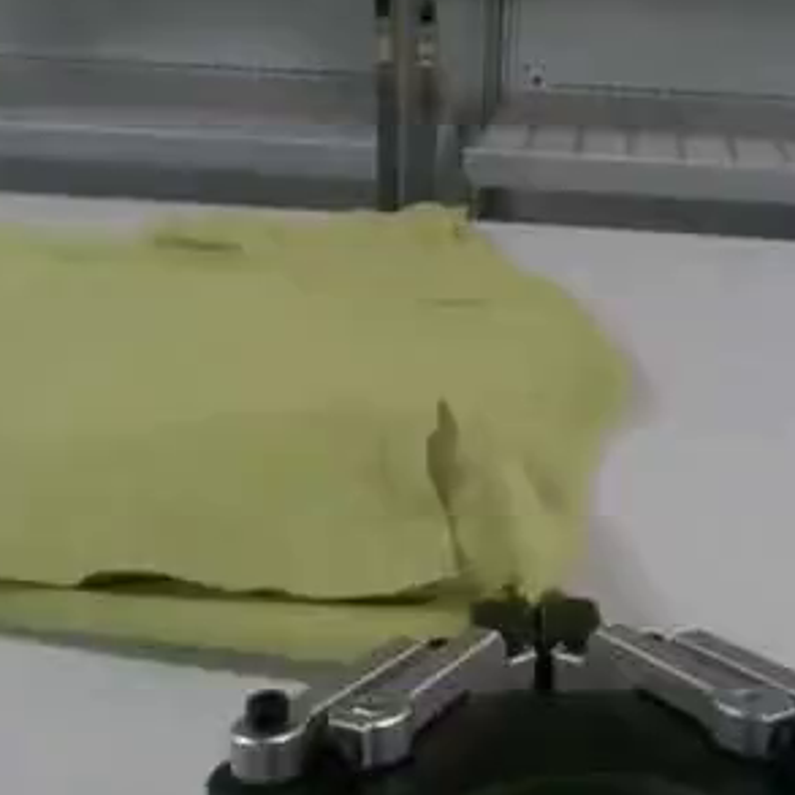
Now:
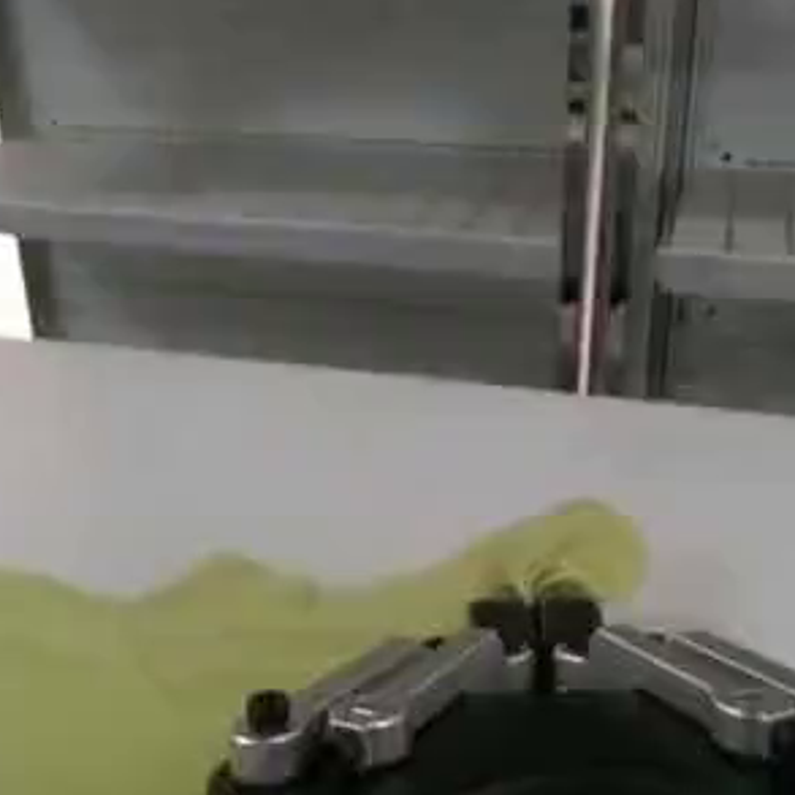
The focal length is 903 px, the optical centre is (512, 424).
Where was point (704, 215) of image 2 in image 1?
[511, 123]
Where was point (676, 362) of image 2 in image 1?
hidden
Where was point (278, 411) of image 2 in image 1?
[137, 224]
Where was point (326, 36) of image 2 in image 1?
out of view
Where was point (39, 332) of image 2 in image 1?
out of view
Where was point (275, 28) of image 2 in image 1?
out of view
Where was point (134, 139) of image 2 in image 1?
out of view
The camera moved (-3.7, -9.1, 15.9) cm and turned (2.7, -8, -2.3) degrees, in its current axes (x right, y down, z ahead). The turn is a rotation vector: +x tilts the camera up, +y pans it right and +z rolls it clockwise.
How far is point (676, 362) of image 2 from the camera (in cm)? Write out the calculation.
Match in image 1: hidden, so can't triangulate
Estimated depth ≈ 126.2 cm
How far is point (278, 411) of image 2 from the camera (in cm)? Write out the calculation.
Match in image 1: (137, 224)
Lens distortion: small
Corrected for the turn = (137, 224) rotated by (-2.7, 8, 2.3) degrees = (287, 265)
Parallax in y = 265 − 411 = -146 px
Pixels from centre = 265 − 424 = -159 px
Depth = (focal length × move down − pixels from centre × move ahead) / parallax = (903 × (-9.1) − (-159) × 15.9) / (-146) = (-8217.3 − (-2528.1)) / (-146) = -5689.2 / (-146) = 39.0 cm
